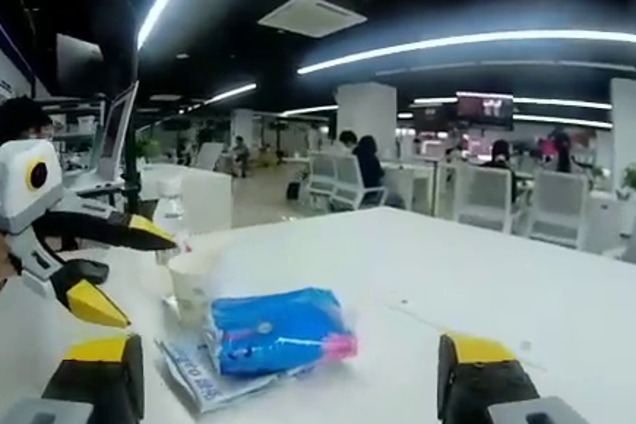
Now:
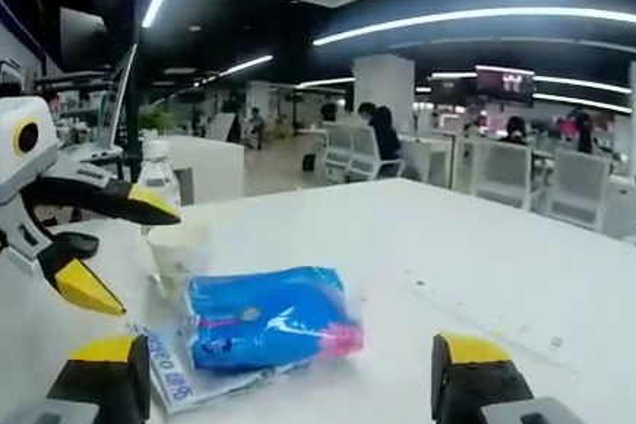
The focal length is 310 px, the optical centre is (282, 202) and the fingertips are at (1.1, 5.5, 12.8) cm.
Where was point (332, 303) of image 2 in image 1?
[330, 318]
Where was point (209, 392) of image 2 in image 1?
[234, 392]
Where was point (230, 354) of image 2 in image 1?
[251, 360]
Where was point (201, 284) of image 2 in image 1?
[221, 304]
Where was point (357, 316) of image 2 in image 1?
[352, 328]
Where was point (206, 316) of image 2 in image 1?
[228, 331]
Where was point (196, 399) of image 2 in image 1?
[223, 399]
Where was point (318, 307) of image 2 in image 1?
[318, 322]
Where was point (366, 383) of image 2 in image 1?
[362, 383]
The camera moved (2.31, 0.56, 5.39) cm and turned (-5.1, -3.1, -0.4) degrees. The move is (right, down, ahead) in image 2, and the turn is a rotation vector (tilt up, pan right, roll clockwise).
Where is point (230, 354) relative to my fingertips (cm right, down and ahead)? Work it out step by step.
Match in image 1: (251, 360)
Lens distortion: large, but it has little effect on this depth
Without the rotation = (251, 360) rotated by (5.1, 3.1, 0.4) degrees = (268, 326)
Parallax in x = 268 - 230 = 38 px
Pixels from centre = 268 - 282 = -14 px
Depth = (focal length * move right - pixels from centre * move ahead) / parallax = (310 * 2.31 - (-14) * 5.39) / 38 = (716.1 - (-75.46)) / 38 = 791.56 / 38 = 20.8 cm
Right of the camera ≈ -3.9 cm
Down from the camera ≈ 11.3 cm
Offset = (right, down, depth) - fingertips = (-3.9, 11.3, 20.8) - (1.1, 5.5, 12.8) = (-5.0, 5.8, 8.0) cm
If I closed now, would that point be between the fingertips? no
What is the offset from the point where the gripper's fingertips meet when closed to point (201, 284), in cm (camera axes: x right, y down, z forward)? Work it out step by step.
Match in image 1: (221, 304)
Lens distortion: small
Without the rotation = (221, 304) rotated by (5.1, 3.1, 0.4) degrees = (239, 273)
Parallax in x = 239 - 201 = 38 px
Pixels from centre = 239 - 282 = -43 px
Depth = (focal length * move right - pixels from centre * move ahead) / parallax = (310 * 2.31 - (-43) * 5.39) / 38 = (716.1 - (-231.77)) / 38 = 947.87 / 38 = 24.9 cm
Right of the camera ≈ -6.9 cm
Down from the camera ≈ 7.0 cm
Offset = (right, down, depth) - fingertips = (-6.9, 7.0, 24.9) - (1.1, 5.5, 12.8) = (-8.0, 1.5, 12.1) cm
If I closed now, would that point be between the fingertips? no
